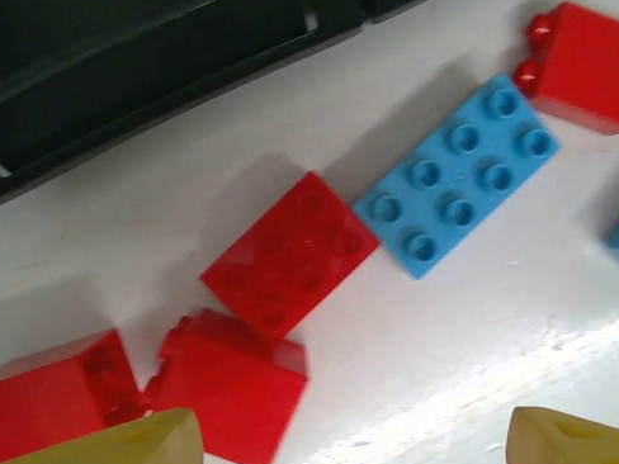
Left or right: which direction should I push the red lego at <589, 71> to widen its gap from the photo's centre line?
right

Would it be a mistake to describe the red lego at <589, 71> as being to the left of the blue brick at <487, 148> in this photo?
yes

